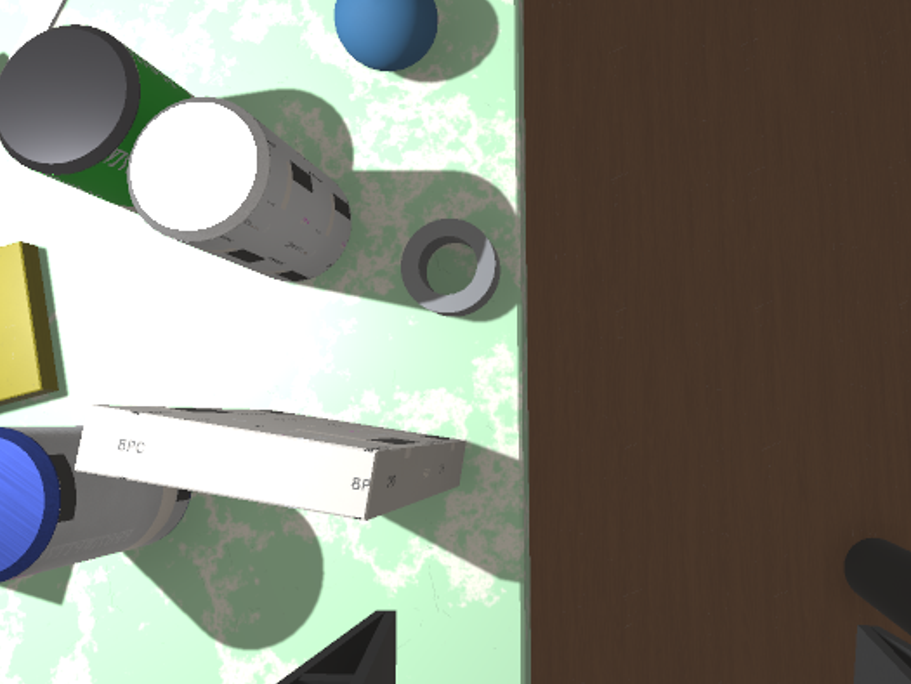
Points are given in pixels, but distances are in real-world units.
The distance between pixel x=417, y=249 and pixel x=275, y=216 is 4 inches.
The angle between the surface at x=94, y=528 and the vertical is 0 degrees.
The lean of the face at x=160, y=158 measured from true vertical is 90 degrees.
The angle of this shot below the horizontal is 77 degrees.
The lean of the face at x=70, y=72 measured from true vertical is 90 degrees.
